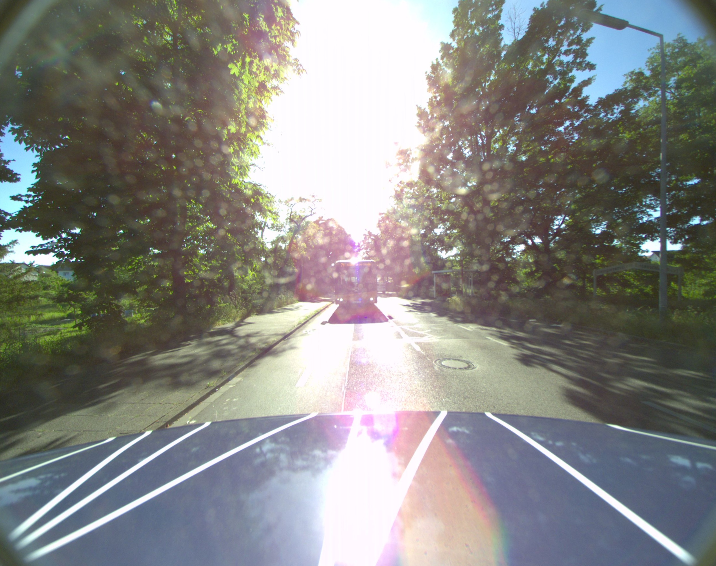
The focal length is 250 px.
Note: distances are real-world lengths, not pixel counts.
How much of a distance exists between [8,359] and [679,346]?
528 inches

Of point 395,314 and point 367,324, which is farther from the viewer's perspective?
point 395,314

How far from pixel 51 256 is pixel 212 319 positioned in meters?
4.54

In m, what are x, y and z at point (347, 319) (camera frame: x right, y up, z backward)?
(-0.57, -1.55, -11.70)

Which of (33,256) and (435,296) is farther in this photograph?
(435,296)

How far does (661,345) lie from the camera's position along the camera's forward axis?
5851 mm

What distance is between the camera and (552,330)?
8382 mm

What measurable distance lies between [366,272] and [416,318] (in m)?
5.13

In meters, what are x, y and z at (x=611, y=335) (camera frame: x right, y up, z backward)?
(7.02, -1.38, -7.01)

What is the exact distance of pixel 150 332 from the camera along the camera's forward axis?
264 inches

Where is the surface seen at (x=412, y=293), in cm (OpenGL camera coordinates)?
(586, -84, -2799)

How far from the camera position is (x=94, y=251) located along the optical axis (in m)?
7.64

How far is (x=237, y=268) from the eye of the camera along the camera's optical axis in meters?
11.6

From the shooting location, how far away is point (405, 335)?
8.00m

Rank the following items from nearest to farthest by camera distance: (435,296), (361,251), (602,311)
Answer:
(602,311), (435,296), (361,251)

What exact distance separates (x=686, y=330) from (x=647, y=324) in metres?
0.61

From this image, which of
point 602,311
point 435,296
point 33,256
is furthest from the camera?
point 435,296

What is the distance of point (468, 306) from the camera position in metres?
12.6

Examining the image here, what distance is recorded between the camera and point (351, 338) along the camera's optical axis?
7.72 metres

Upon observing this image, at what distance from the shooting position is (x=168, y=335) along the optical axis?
22.0 feet

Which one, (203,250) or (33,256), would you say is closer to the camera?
(33,256)

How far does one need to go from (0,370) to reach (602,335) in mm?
12851

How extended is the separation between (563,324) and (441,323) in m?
4.00
